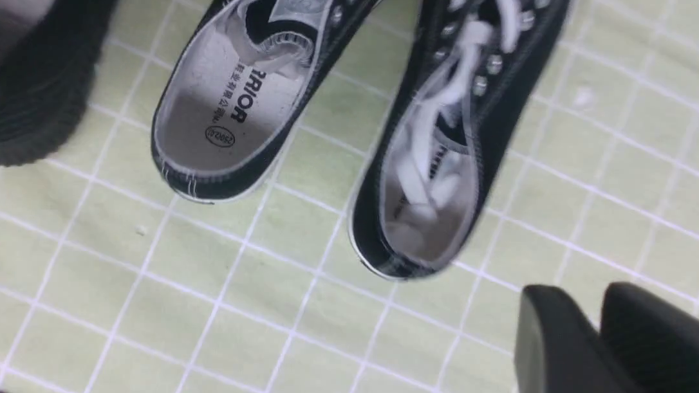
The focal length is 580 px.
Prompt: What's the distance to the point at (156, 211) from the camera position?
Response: 0.361 m

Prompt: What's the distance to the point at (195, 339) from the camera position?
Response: 0.359 m

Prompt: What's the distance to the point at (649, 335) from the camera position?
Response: 0.102 m

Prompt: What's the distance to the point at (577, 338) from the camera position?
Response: 0.092 m

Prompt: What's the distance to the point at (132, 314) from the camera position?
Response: 0.356 m

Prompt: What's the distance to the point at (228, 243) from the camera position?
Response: 0.366 m

